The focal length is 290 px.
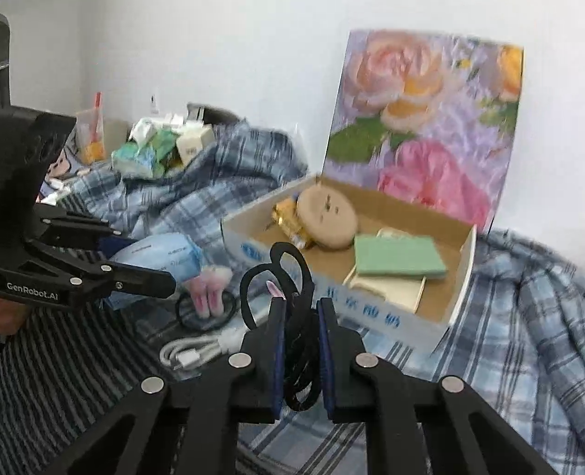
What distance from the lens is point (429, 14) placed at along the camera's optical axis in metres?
0.307

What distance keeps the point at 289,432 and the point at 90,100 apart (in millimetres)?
2573

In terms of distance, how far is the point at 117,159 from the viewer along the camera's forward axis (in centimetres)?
44.8

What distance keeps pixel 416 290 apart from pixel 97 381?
11.28 inches

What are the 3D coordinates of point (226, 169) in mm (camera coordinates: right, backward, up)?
(-117, -485, 120)

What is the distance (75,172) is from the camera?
19.49 inches

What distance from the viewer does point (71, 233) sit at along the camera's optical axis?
173 mm

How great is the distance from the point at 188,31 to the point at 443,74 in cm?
76.9

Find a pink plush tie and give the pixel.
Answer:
(210, 288)

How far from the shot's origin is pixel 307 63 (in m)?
0.491

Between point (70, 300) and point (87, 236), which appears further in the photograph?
point (87, 236)

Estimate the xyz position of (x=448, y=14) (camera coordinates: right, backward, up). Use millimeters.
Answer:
(241, -287, 347)

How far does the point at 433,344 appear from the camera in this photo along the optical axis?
18.8 cm

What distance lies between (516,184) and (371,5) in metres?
0.385

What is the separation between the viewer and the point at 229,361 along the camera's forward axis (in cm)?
7.3

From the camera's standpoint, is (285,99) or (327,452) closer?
(327,452)

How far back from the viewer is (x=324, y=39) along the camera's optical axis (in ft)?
1.460

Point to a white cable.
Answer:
(196, 347)

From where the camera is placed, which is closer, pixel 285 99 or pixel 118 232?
pixel 118 232
